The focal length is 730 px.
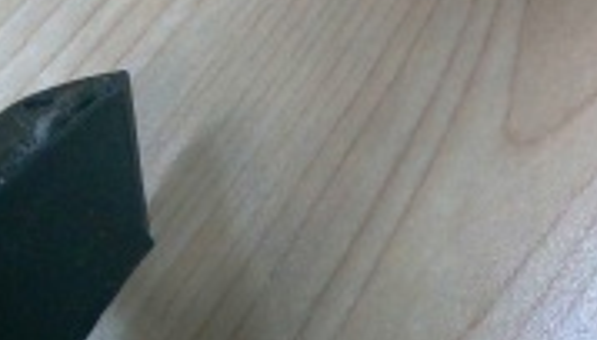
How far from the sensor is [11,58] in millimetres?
113

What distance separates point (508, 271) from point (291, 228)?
29mm

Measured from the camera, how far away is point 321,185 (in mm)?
100

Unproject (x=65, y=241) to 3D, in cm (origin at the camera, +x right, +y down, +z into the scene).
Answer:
(-2.2, 0.7, 7.7)

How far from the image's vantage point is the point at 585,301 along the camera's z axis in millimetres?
90

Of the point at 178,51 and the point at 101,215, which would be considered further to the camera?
the point at 178,51

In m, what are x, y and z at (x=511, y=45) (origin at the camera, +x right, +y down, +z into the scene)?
(0.031, -0.018, 0.102)

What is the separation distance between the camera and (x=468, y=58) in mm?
102

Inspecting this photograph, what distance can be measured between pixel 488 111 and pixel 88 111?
52 millimetres

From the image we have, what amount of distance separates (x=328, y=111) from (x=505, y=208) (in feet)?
0.09

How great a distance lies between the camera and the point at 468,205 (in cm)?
9.6

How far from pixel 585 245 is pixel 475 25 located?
35 millimetres

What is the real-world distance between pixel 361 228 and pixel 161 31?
43 mm

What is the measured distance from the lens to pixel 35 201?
0.239ft

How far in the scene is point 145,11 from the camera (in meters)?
0.11

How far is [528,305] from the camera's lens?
0.09m

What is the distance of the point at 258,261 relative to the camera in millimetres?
98

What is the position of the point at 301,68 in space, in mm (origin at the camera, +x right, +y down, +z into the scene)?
(1, -15, 106)

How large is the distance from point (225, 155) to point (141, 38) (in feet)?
0.08
